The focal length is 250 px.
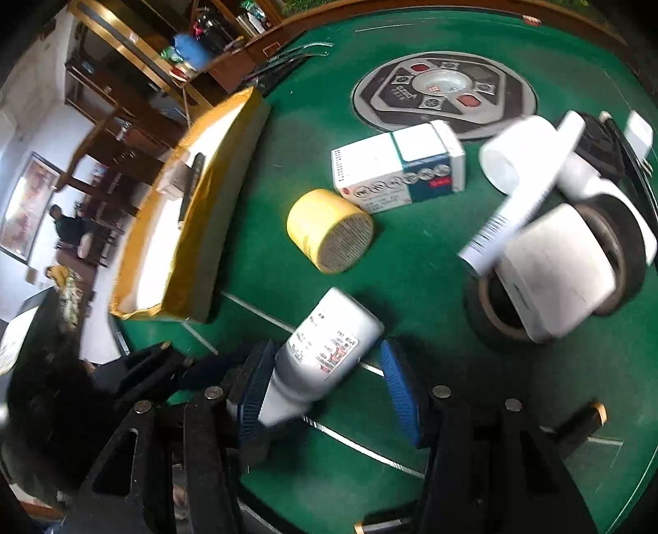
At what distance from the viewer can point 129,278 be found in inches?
10.42

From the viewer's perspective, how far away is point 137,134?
243.8 cm

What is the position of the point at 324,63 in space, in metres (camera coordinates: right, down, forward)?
(-0.005, -0.330, 0.289)

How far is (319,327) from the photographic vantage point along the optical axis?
10.7cm

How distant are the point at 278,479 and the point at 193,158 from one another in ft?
1.342

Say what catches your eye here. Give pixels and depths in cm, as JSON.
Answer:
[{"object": "white bottle", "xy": [329, 349], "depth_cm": 10.4}]

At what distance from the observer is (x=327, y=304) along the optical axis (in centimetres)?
10.9

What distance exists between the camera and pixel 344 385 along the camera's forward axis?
132mm

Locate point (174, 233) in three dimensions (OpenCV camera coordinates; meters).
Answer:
(-0.191, -0.053, 0.270)

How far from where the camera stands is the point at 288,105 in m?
0.268

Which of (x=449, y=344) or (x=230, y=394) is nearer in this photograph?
(x=230, y=394)

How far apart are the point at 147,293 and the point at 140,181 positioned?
2.310ft

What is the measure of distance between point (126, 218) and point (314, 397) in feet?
13.529

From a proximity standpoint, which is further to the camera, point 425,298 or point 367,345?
point 425,298

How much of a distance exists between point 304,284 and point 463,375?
0.111 metres

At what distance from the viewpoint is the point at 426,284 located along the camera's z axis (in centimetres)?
13.2

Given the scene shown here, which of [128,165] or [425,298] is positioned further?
[128,165]

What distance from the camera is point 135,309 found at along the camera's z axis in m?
0.258
